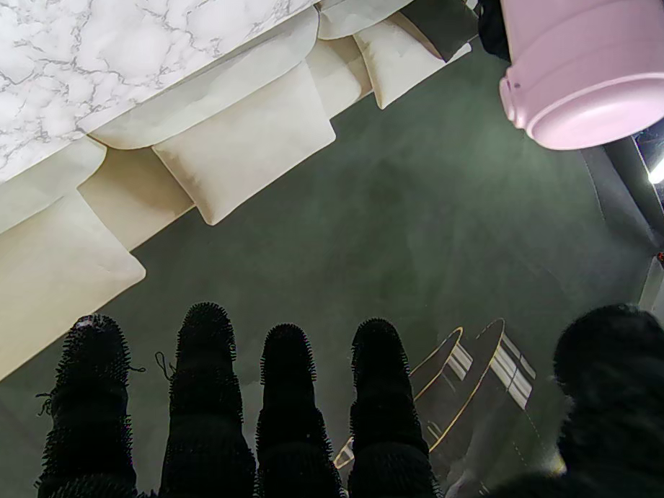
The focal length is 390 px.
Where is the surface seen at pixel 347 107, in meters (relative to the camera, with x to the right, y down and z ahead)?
(0.028, -0.274, 0.776)

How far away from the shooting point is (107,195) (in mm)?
525

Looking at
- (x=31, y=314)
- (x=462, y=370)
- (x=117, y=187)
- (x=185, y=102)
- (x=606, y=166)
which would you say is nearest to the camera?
(x=31, y=314)

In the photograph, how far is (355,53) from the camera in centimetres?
77.5

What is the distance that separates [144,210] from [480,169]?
739mm

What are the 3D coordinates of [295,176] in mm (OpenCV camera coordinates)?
(-67, -131, 712)

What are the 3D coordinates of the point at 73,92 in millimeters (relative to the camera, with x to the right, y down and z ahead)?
(-209, -127, 301)

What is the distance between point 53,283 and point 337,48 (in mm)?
626

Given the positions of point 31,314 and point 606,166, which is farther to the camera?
point 606,166

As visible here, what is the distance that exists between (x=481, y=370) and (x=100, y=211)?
0.760m

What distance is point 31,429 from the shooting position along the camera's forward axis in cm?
43.2

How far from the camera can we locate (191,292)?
0.574 m

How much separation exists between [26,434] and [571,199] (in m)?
1.247

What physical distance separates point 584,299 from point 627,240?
315 millimetres

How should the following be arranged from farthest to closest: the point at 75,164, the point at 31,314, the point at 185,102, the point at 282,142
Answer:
the point at 282,142, the point at 185,102, the point at 75,164, the point at 31,314

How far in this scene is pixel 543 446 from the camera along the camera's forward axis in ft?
2.807

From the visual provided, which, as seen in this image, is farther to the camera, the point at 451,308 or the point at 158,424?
the point at 451,308

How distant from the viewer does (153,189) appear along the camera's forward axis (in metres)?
0.565

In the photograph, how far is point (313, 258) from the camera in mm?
712

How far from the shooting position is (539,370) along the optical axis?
0.909 meters

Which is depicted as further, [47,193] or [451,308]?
[451,308]

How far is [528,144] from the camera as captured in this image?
1050 mm

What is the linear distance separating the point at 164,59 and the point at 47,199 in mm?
259
